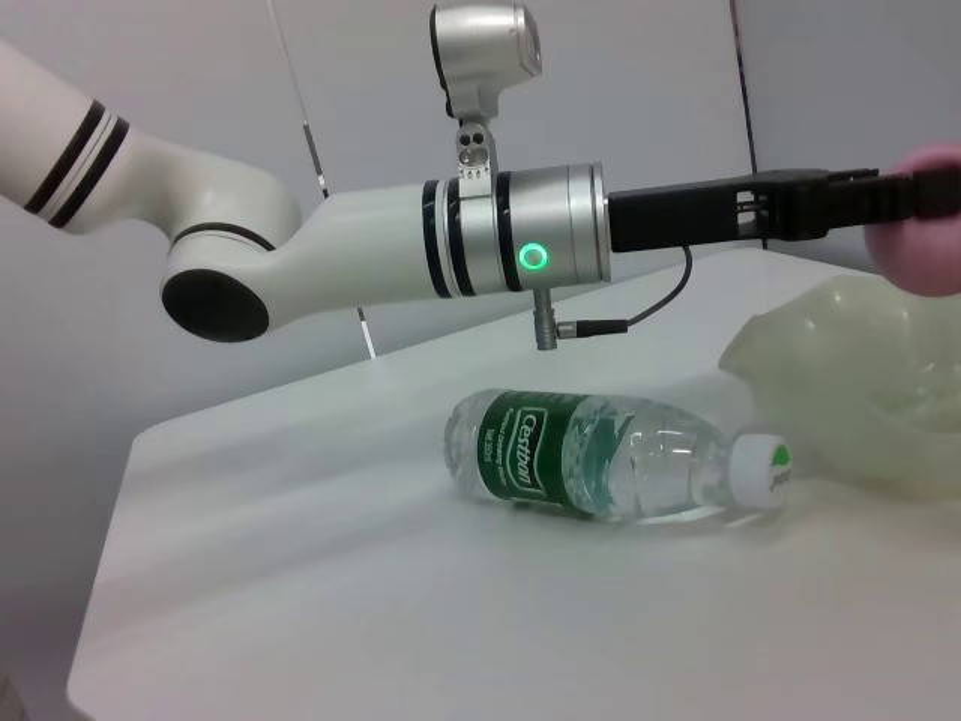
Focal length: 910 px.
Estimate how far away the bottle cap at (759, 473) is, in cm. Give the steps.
True size ≈ 3.2 cm
Edge pixels: (759, 434), (759, 508)
Apparent size = 508 − 434 = 74 px
Distance from the camera = focal length × true size / apparent size = 910 × 3.2 / 74 = 39.4 cm
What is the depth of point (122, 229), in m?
0.776
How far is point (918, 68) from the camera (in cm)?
64.4
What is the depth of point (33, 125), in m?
0.425
